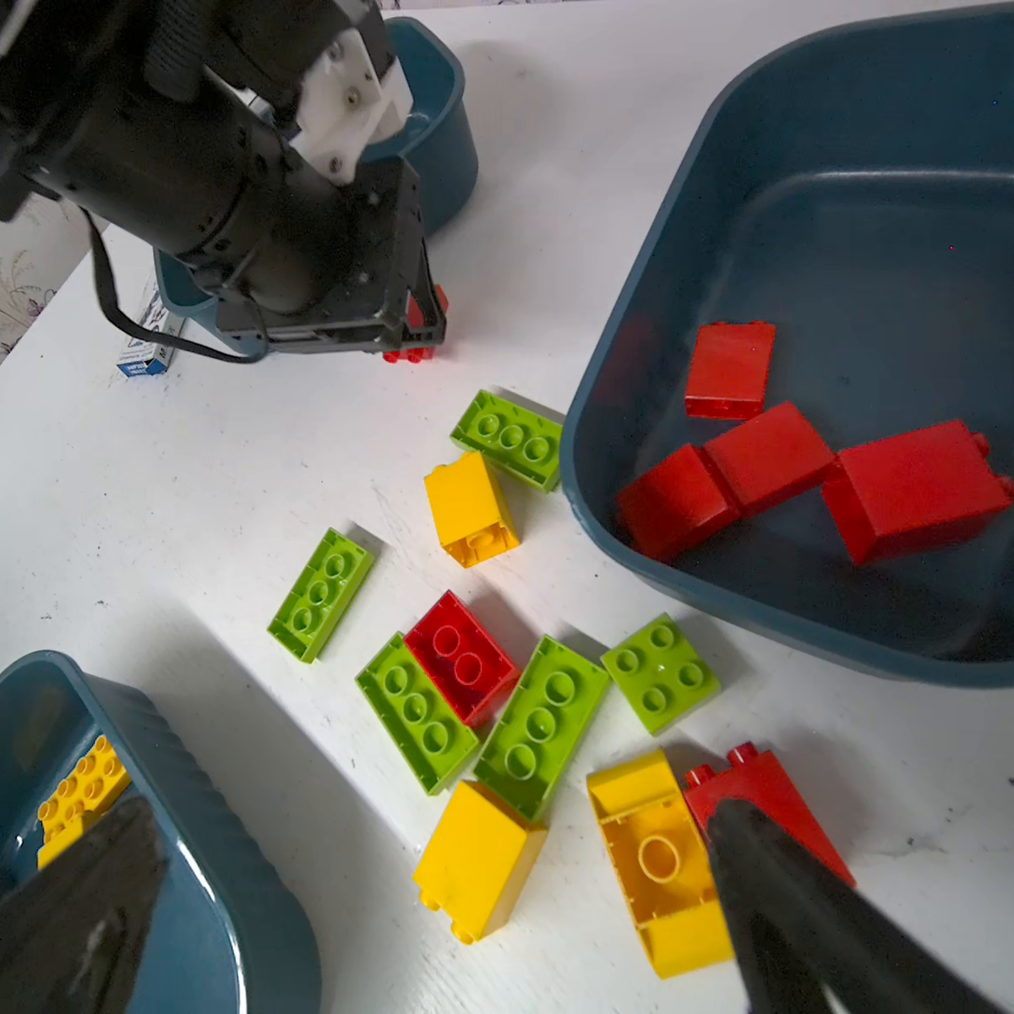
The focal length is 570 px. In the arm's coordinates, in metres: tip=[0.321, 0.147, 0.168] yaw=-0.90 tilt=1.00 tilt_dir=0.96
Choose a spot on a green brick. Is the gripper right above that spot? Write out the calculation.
Green brick: pixel (561, 688)
Going straight down, the gripper lands at: (589, 816)
Error right in the picture ≈ -0.004 m
Error up in the picture ≈ 0.045 m
Picture right, in the arm's axes = (cos(yaw), sin(yaw)) = (cos(-0.90), sin(-0.90)) = (0.622, -0.783)
Picture up, in the arm's axes = (-sin(yaw), cos(yaw)) = (0.783, 0.622)
Move = error right * picture right + error up * picture up = -0.004 * (0.622, -0.783) + 0.045 * (0.783, 0.622) = (0.033, 0.031) m
Goal = tip + move = (0.321, 0.147) + (0.033, 0.031) = (0.354, 0.178) m
Distance to move = sqrt(0.033^2 + 0.031^2) = 0.045 m
Lined up (within 0.02 m)? 0.045 >= 0.02, so no
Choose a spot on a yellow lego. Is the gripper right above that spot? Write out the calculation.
Yellow lego: pixel (646, 821)
Going straight down, the gripper lands at: (589, 816)
Error right in the picture ≈ 0.023 m
Error up in the picture ≈ -0.002 m
Picture right, in the arm's axes = (cos(yaw), sin(yaw)) = (cos(-0.90), sin(-0.90)) = (0.622, -0.783)
Picture up, in the arm's axes = (-sin(yaw), cos(yaw)) = (0.783, 0.622)
Move = error right * picture right + error up * picture up = 0.023 * (0.622, -0.783) + (-0.002) * (0.783, 0.622) = (0.013, -0.019) m
Goal = tip + move = (0.321, 0.147) + (0.013, -0.019) = (0.334, 0.128) m
Distance to move = sqrt(0.013^2 + (-0.019)^2) = 0.023 m
Lined up (within 0.02 m)? 0.023 >= 0.02, so no
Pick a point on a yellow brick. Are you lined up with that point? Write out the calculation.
Yellow brick: pixel (465, 494)
Going straight down, the gripper lands at: (589, 816)
Error right in the picture ≈ -0.035 m
Error up in the picture ≈ 0.129 m
Picture right, in the arm's axes = (cos(yaw), sin(yaw)) = (cos(-0.90), sin(-0.90)) = (0.622, -0.783)
Picture up, in the arm's axes = (-sin(yaw), cos(yaw)) = (0.783, 0.622)
Move = error right * picture right + error up * picture up = -0.035 * (0.622, -0.783) + 0.129 * (0.783, 0.622) = (0.079, 0.108) m
Goal = tip + move = (0.321, 0.147) + (0.079, 0.108) = (0.400, 0.255) m
Distance to move = sqrt(0.079^2 + 0.108^2) = 0.134 m
Lined up (within 0.02 m)? 0.134 >= 0.02, so no
